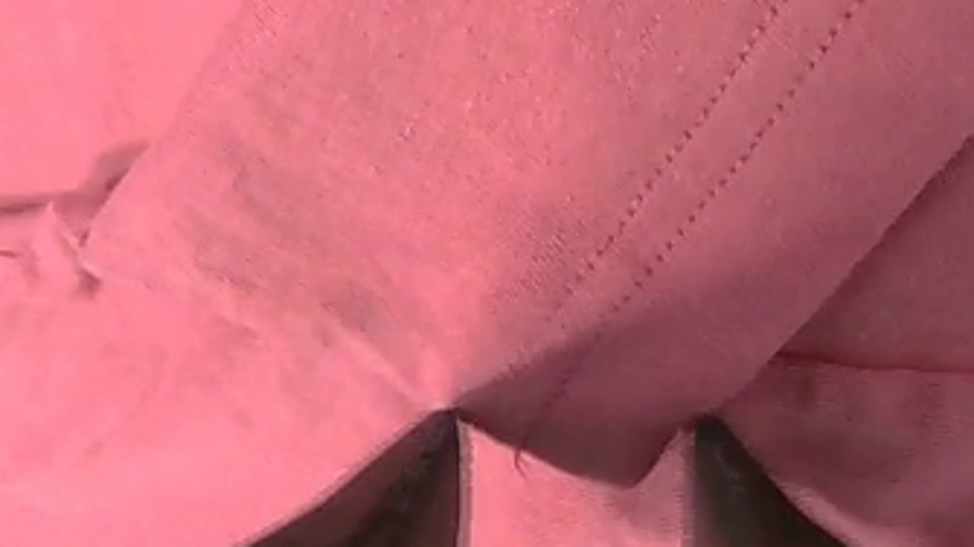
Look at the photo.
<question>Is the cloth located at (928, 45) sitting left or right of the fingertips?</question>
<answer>Right</answer>
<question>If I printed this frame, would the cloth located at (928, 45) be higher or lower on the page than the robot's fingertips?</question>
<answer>Higher</answer>
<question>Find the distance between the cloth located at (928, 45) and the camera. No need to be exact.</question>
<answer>12cm</answer>
